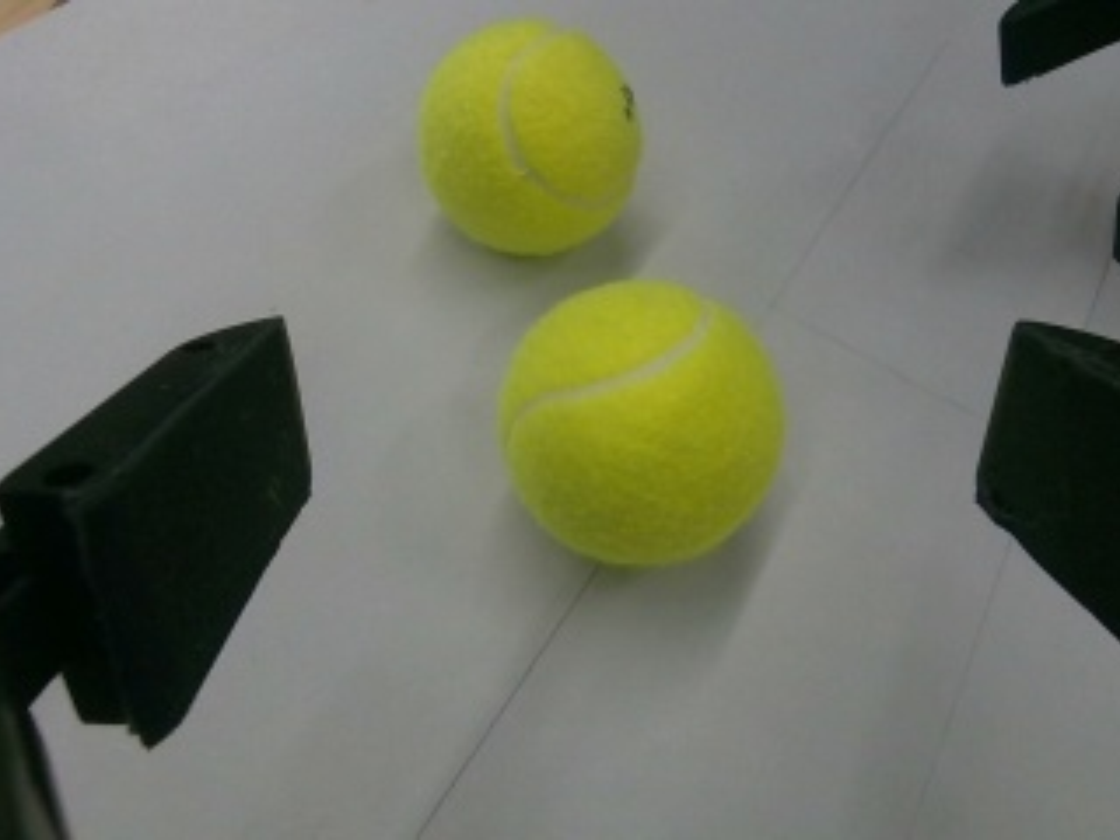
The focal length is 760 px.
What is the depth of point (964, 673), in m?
0.190
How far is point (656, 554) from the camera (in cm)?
16.4
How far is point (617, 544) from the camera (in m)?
0.162
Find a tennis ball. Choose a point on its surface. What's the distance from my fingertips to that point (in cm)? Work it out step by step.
Where the fingertips would meet: at (627, 387), depth ~ 10.8 cm
Tennis ball: at (638, 411), depth ~ 15.1 cm
Ahead = object depth - fingertip depth = 15.1 - 10.8 = 4.3 cm
Right of the fingertips ~ 0.4 cm
Down from the fingertips ~ 0.3 cm
Distance = sqrt(ahead**2 + right**2 + down**2) = sqrt(4.3**2 + 0.4**2 + 0.3**2) = 4.3 cm
